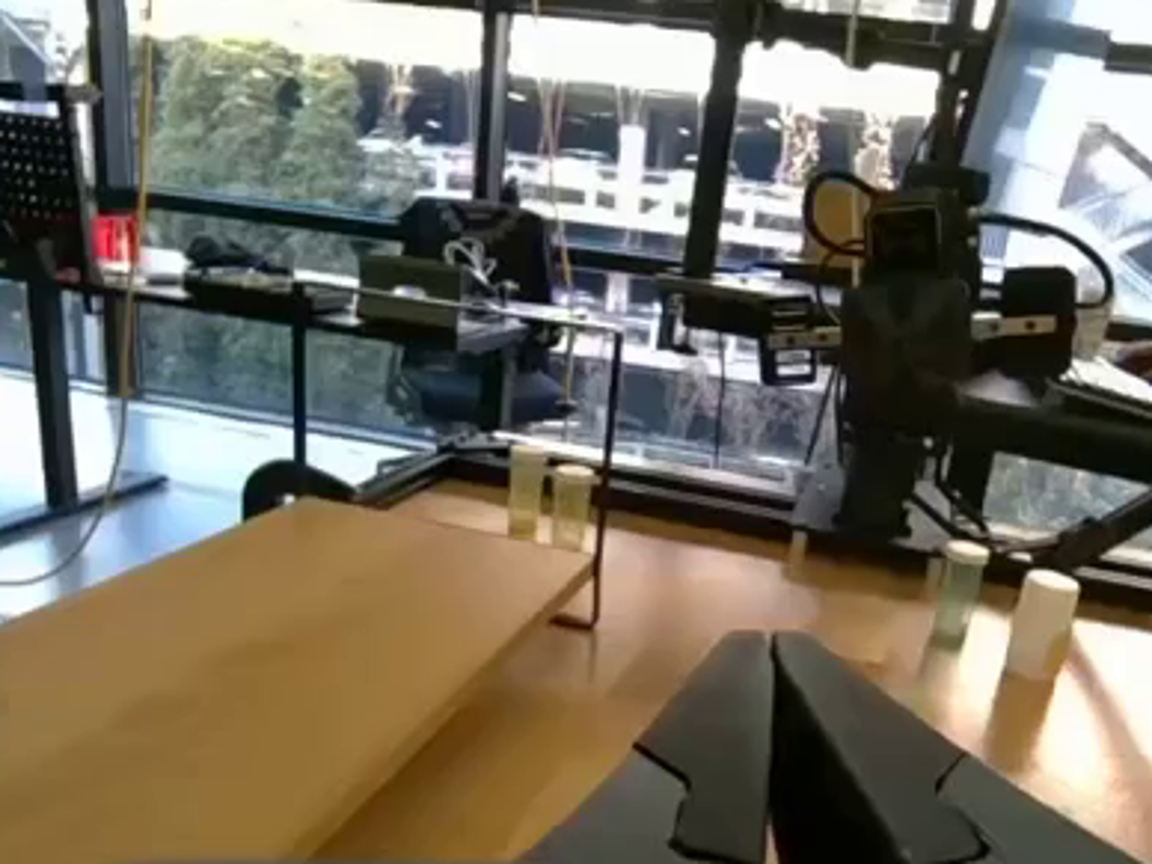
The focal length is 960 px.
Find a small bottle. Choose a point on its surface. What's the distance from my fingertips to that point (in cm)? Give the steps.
Where the fingertips would meet: pixel (771, 681), depth ≈ 11.0 cm
Small bottle: pixel (966, 553), depth ≈ 65.6 cm
Forward = object depth − fingertip depth = 65.6 − 11.0 = 54.6 cm
Right of the fingertips ≈ 18.3 cm
Down from the fingertips ≈ 0.8 cm
Total distance = √(forward² + right² + down²) = √(54.6² + 18.3² + 0.8²) = 57.6 cm
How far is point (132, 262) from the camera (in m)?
2.56
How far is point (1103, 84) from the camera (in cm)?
261.8
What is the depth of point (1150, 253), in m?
2.73
